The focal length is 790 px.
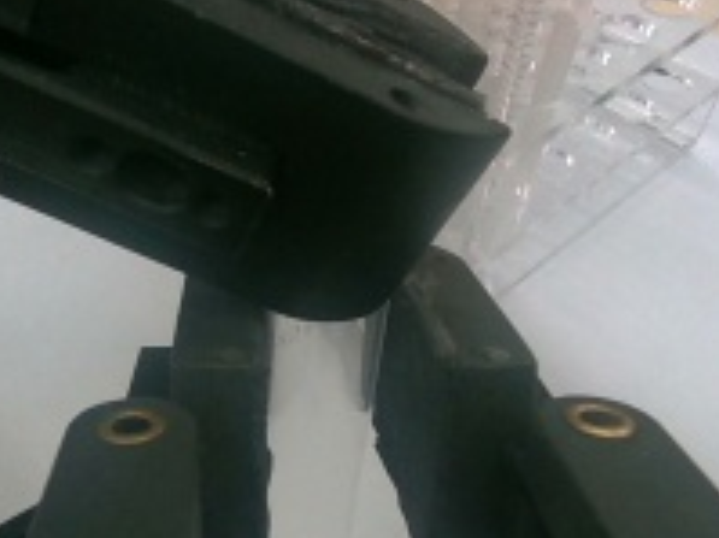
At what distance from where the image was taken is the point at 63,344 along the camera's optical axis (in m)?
0.236

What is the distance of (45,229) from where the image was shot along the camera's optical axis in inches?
10.68

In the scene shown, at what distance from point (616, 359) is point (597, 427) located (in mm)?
186

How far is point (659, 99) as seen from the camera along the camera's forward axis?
0.302 m

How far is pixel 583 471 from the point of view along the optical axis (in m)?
0.067

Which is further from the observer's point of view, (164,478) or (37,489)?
(37,489)

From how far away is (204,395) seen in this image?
0.075 metres

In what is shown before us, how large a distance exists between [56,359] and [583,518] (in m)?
0.202

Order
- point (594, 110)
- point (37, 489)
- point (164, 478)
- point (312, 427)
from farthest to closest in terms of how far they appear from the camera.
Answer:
point (594, 110) → point (37, 489) → point (312, 427) → point (164, 478)

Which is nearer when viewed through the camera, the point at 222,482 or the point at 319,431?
the point at 222,482

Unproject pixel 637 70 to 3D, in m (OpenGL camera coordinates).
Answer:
(0.077, 0.056, -0.237)

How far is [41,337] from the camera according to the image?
23.7 cm

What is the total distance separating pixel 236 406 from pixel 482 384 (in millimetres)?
24

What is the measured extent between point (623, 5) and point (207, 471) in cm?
23.5

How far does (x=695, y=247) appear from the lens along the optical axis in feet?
0.953

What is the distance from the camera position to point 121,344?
9.37 inches

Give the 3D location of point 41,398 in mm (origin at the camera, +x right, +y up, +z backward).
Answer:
(-94, -38, -221)

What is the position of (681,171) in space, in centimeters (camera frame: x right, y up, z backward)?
(12.1, 3.7, -32.0)

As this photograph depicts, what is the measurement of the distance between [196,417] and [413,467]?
2.5cm

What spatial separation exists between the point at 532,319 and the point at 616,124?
0.088m

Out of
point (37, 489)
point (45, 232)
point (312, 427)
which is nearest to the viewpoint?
point (312, 427)

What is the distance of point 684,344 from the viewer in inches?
10.16
